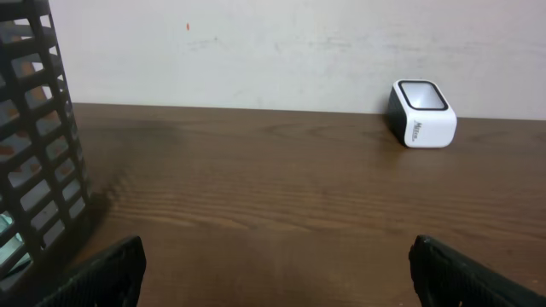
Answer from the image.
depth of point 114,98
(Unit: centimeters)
approximately 62.4 cm

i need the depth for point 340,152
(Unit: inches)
approximately 18.3 in

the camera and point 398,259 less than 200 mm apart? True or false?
false

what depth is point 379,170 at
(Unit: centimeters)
approximately 42.3 cm

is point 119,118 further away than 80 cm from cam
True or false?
false

